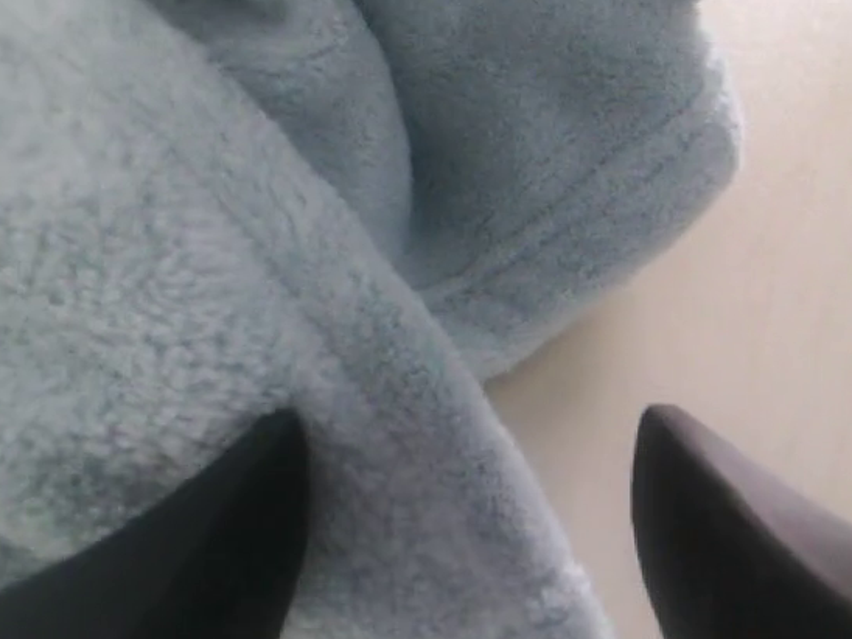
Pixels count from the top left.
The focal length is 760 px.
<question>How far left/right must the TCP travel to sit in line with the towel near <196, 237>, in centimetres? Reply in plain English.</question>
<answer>The left-right offset of the towel near <196, 237> with respect to the end effector is 4 centimetres to the left.</answer>
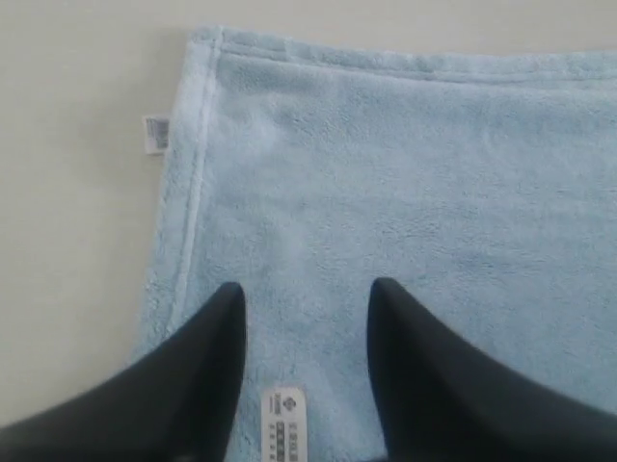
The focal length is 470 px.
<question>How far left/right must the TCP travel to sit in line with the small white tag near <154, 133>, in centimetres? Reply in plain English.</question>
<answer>The left-right offset of the small white tag near <154, 133> with respect to the end effector is 10 centimetres to the left.</answer>
